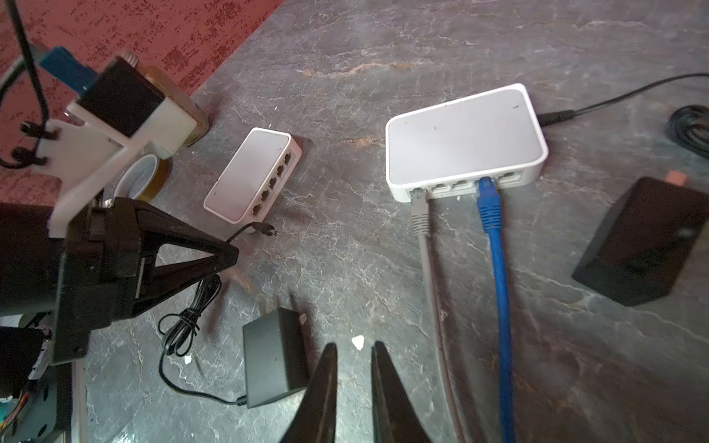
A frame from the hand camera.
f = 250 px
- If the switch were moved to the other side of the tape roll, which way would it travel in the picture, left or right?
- left
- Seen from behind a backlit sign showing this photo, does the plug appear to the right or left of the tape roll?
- left
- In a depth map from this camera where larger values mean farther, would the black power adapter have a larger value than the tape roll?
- no
